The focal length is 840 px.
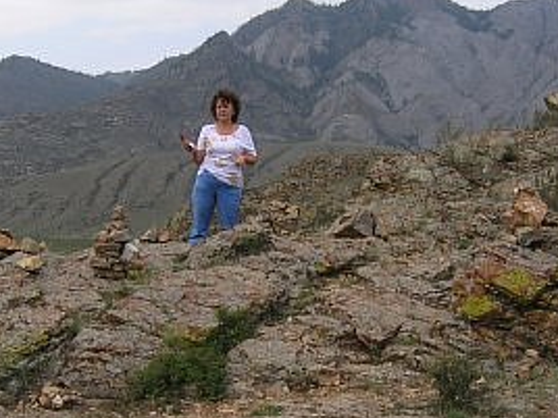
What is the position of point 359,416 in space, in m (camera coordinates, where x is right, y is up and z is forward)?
(0.68, -1.79, 7.22)

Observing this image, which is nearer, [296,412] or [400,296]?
[296,412]

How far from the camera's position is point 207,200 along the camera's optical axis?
36.7 ft

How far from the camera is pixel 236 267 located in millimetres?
10134

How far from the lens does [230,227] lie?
1120 centimetres

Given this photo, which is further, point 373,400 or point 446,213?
point 446,213

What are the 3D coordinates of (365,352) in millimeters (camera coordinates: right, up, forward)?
(875, -1479, 8657)

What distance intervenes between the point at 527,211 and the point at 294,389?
4.54 m

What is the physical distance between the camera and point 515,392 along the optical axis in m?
7.58

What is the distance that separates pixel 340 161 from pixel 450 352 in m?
9.98

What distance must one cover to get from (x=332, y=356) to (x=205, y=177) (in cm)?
352

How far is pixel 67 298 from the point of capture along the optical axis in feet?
31.5

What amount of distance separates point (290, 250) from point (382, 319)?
2170 mm

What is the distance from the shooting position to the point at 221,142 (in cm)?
1068

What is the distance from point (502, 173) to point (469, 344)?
654 cm

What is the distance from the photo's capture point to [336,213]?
1392 centimetres

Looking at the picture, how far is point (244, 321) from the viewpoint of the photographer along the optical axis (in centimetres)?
902

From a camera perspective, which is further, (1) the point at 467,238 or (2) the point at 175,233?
(2) the point at 175,233

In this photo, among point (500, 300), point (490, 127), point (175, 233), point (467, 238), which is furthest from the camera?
point (490, 127)

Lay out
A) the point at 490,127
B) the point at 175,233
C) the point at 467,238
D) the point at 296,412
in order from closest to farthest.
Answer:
1. the point at 296,412
2. the point at 467,238
3. the point at 175,233
4. the point at 490,127

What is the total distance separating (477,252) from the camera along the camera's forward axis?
382 inches

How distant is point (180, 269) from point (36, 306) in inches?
71.0

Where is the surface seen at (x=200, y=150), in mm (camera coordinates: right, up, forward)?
(-1022, 749, 10835)
